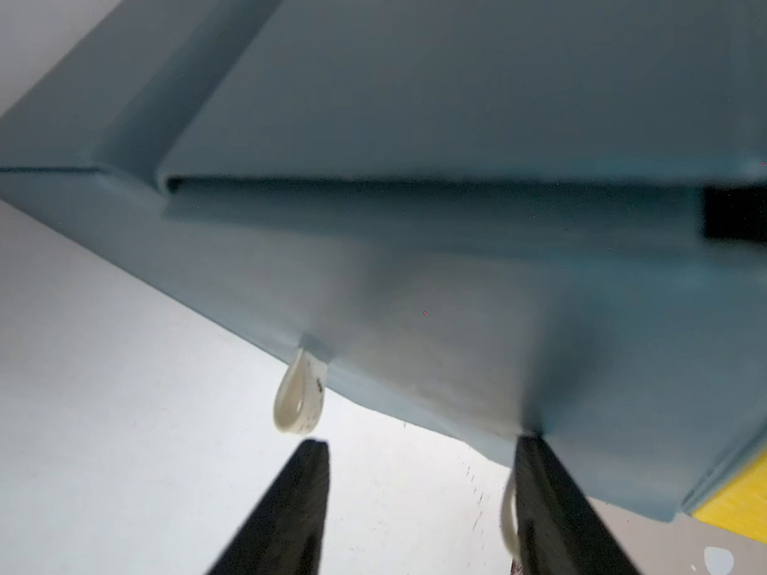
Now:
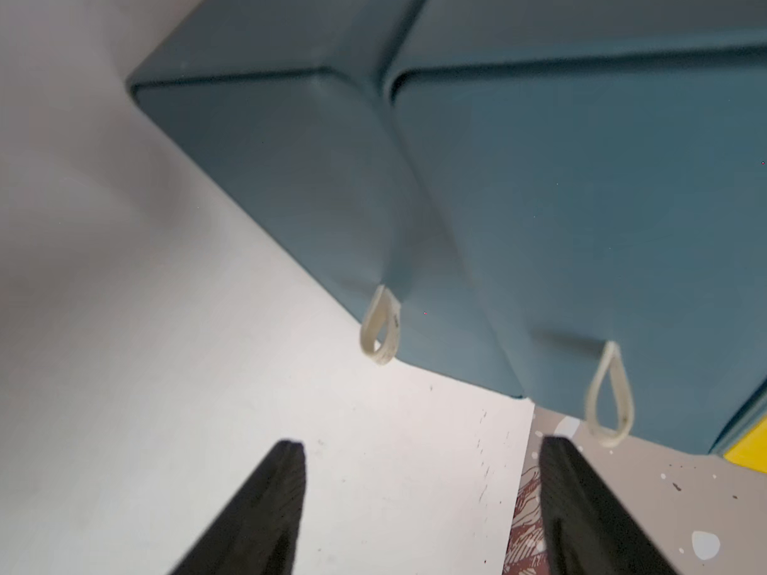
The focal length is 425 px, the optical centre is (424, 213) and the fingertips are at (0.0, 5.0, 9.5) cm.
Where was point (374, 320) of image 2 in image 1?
[292, 387]
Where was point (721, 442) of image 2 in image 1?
[685, 508]
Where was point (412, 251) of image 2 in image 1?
[319, 315]
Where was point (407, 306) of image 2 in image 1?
[335, 365]
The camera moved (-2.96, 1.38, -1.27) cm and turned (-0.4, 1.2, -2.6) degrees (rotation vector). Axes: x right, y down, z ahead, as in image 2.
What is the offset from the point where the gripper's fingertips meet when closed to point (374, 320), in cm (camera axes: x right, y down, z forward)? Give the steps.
In image 1: (292, 387)
Lens distortion: small
Without the rotation = (292, 387) rotated by (0.4, -1.2, 2.6) degrees = (275, 378)
Shift in x = 275 - 374 = -99 px
Pixels from centre = 275 - 424 = -149 px
Depth = (focal length * move right - pixels from centre * move ahead) / shift = (425 * (-2.96) - (-149) * (-1.27)) / (-99) = (-1258 - 189.23) / (-99) = -1447.23 / (-99) = 14.6 cm
Right of the camera ~ -1.7 cm
Down from the camera ~ 3.4 cm
Offset = (right, down, depth) - fingertips = (-1.7, 3.4, 14.6) - (0.0, 5.0, 9.5) = (-1.7, -1.6, 5.1) cm
Would closing now pinch that exact spot? no
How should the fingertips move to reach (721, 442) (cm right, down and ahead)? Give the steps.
In image 1: (685, 508)
Lens distortion: small
Without the rotation = (685, 508) rotated by (0.4, -1.2, 2.6) degrees = (658, 511)
Shift in y = 511 - 442 = 69 px
Pixels from centre = 511 - 213 = 298 px
Depth = (focal length * move down - pixels from centre * move ahead) / shift = (425 * 1.38 - 298 * (-1.27)) / 69 = (586.5 - (-378.46)) / 69 = 964.96 / 69 = 14.0 cm
Right of the camera ~ 9.8 cm
Down from the camera ~ 7.1 cm
Offset = (right, down, depth) - fingertips = (9.8, 7.1, 14.0) - (0.0, 5.0, 9.5) = (9.8, 2.1, 4.5) cm
Would closing now pinch that exact spot? no
